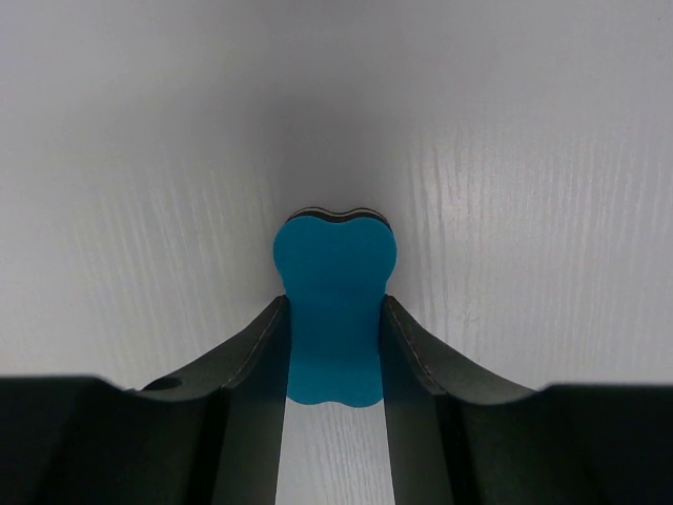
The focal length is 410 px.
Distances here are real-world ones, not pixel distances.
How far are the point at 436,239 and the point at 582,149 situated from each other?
0.06m

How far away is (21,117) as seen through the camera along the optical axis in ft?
0.47

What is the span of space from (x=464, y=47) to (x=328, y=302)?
0.09 m

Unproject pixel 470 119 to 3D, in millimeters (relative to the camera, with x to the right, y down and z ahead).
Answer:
(46, -48, 140)

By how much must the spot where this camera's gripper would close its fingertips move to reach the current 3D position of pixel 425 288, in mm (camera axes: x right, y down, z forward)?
(35, -6, 10)

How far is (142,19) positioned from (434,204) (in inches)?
4.60

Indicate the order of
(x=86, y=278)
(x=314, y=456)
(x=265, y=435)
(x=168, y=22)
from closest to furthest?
(x=265, y=435) < (x=168, y=22) < (x=86, y=278) < (x=314, y=456)

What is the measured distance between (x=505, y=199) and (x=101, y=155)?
0.15m

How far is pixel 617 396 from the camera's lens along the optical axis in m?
0.03

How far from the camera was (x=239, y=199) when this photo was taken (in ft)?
0.49

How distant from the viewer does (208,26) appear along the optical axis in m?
0.13

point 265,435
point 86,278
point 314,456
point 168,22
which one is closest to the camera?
point 265,435

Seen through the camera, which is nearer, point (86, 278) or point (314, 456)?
point (86, 278)

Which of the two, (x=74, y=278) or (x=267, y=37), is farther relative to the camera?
(x=74, y=278)

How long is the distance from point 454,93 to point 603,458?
130 mm

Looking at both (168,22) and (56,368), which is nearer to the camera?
(168,22)

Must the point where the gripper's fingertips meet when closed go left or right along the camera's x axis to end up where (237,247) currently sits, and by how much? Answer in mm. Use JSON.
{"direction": "left", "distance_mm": 37}

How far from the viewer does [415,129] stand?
14.2 centimetres

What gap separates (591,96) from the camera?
13.7 cm

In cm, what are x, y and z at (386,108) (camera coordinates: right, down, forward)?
(1.7, -5.1, 14.0)

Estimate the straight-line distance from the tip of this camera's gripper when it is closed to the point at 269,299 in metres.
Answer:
0.03

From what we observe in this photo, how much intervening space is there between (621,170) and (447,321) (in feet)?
0.27

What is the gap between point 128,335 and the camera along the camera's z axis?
169 millimetres

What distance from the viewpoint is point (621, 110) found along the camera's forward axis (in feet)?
0.45

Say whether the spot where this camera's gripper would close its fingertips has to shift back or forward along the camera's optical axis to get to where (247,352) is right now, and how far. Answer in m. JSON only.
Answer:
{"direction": "back", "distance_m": 0.057}

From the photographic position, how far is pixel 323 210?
14.6 cm

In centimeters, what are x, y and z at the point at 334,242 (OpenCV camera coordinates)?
(-0.1, -0.5, 12.8)
